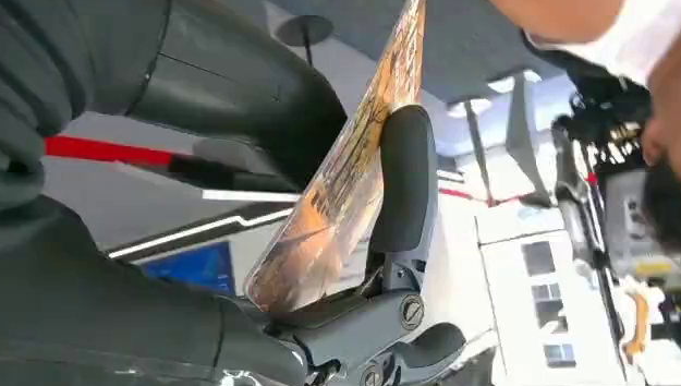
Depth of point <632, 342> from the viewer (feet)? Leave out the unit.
4.6

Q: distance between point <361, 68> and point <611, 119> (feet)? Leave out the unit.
5.1

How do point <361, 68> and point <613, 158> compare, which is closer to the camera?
point <613, 158>

